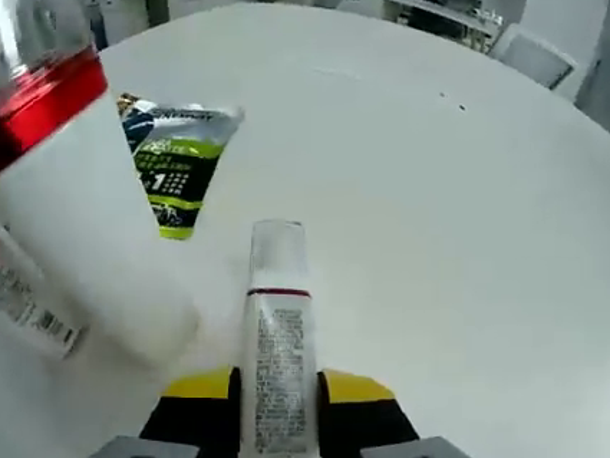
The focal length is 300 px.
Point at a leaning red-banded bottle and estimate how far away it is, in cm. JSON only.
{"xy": [42, 165], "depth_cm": 4.6}
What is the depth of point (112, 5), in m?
2.163
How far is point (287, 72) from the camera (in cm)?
34.5
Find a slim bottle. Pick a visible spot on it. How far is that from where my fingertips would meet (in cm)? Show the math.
Where the fingertips would meet: at (306, 362), depth: about 12.8 cm
Slim bottle: at (277, 366), depth: about 10.1 cm
Ahead = object depth - fingertip depth = 10.1 - 12.8 = -2.7 cm
Right of the fingertips: about -1.2 cm
Down from the fingertips: about -1.0 cm
Distance = sqrt(ahead^2 + right^2 + down^2) = sqrt((-2.7)^2 + (-1.2)^2 + (-1.0)^2) = 3.1 cm
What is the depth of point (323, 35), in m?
0.486
